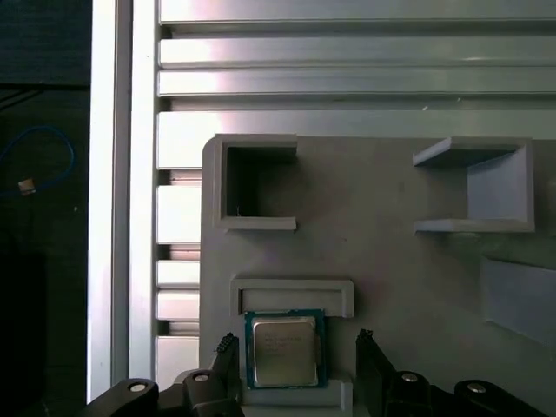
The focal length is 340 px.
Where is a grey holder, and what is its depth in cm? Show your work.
Location: (497, 162)
Edge pixels: (473, 137), (473, 231)
Span in pixels = 231 - 137 = 94 px
True span: about 3.8 cm
Depth = focal length * true span / span in pixels = 340 * 3.8 / 94 = 13.7 cm
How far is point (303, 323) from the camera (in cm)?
15.8
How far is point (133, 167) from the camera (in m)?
0.183
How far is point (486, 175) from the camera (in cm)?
15.7
